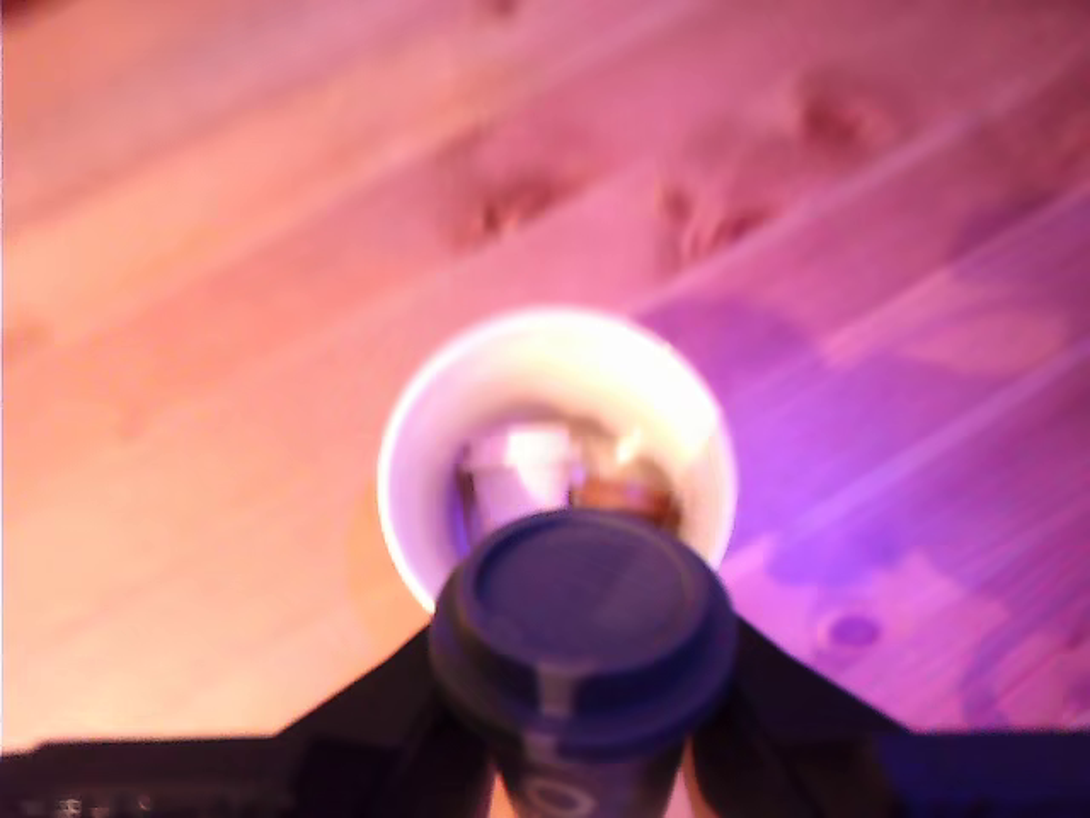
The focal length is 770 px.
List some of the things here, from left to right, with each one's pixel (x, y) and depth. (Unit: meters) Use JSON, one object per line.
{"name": "white paper cup", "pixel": [513, 472], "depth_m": 0.217}
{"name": "white paper cup", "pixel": [613, 372], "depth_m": 0.202}
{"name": "brown object", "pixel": [653, 505], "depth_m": 0.222}

